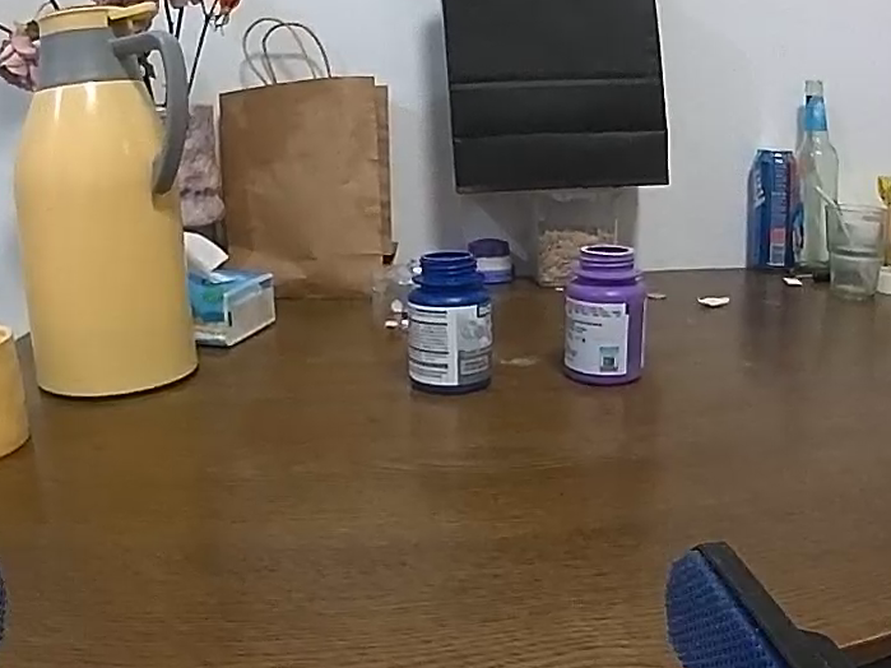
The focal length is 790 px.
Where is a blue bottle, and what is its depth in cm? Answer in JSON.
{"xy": [450, 324], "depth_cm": 55.7}
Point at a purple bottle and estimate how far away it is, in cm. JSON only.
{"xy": [603, 318], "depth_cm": 55.3}
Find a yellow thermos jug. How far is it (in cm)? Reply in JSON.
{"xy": [106, 203], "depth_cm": 56.8}
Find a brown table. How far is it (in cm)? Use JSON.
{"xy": [403, 528], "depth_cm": 38.2}
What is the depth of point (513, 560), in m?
0.35
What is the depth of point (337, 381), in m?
0.62
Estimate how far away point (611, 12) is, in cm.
80.1
